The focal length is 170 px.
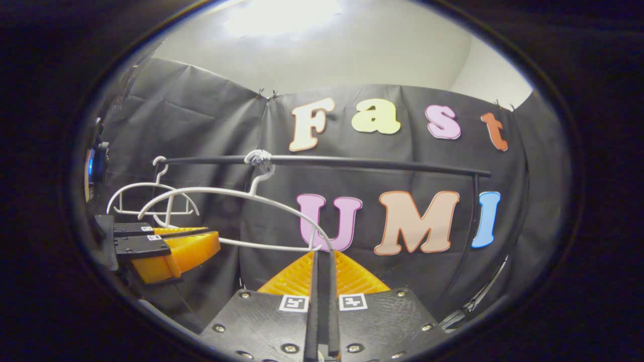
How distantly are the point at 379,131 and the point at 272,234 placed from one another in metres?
0.75

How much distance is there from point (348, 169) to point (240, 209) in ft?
2.03

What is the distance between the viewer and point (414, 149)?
1.969 ft

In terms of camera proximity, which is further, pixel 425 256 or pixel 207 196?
pixel 207 196

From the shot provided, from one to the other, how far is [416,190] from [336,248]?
0.42 metres

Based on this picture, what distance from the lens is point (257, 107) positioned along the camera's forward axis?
93.4 centimetres

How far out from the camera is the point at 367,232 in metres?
0.59

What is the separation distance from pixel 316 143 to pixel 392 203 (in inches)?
18.61

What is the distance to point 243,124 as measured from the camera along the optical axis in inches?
32.77

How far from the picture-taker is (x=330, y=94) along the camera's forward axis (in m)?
0.83

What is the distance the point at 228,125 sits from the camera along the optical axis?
0.74m

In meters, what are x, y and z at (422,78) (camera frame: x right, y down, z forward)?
(0.682, -0.820, 0.689)

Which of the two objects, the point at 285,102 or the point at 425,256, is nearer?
the point at 425,256

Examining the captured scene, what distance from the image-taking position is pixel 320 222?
2.207ft

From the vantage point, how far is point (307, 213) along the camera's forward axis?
0.70 metres

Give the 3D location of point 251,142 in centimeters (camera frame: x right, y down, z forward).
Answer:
(-43.1, -29.1, 87.2)

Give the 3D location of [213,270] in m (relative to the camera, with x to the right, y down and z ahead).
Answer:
(-0.575, 0.512, 0.576)

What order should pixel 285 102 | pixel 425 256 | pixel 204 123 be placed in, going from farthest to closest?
pixel 285 102 → pixel 204 123 → pixel 425 256

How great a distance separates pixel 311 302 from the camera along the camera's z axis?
0.207ft

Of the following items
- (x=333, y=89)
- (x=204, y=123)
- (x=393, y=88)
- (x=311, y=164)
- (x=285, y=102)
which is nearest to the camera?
(x=311, y=164)

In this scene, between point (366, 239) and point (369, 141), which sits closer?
point (366, 239)

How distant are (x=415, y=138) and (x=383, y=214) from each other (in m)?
0.41

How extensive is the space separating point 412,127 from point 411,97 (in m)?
0.25
